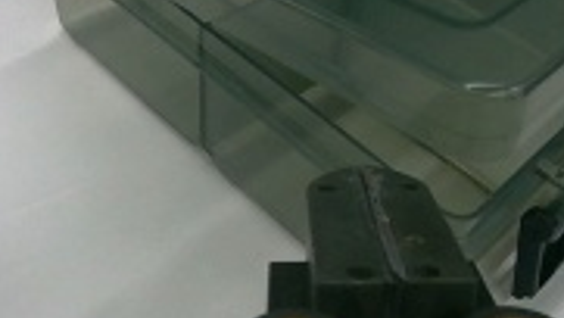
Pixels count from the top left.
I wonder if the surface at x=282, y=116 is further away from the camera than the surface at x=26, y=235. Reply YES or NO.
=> NO
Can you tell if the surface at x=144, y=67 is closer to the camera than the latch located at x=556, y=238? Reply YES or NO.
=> NO
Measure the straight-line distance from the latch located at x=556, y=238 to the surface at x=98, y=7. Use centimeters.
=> 11.6cm
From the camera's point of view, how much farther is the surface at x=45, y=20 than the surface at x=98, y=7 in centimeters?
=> 2.9cm
